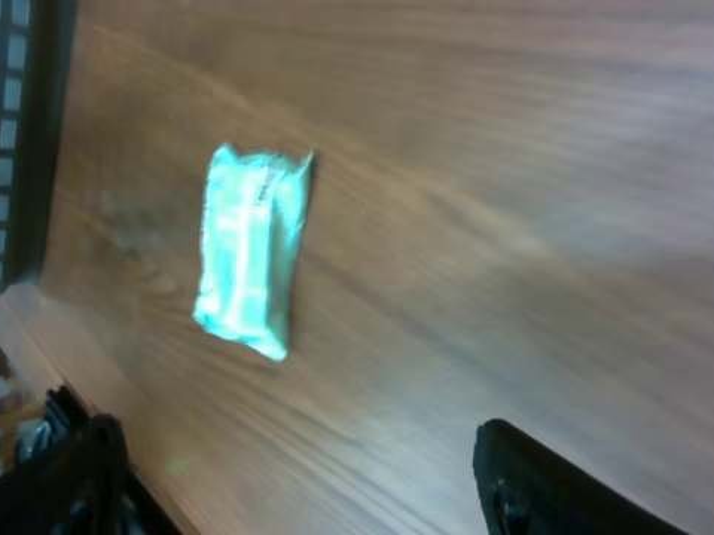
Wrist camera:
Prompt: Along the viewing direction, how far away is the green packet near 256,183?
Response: 0.30 meters.

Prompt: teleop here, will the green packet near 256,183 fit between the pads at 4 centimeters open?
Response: No.

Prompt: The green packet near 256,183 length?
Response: 0.13 meters.

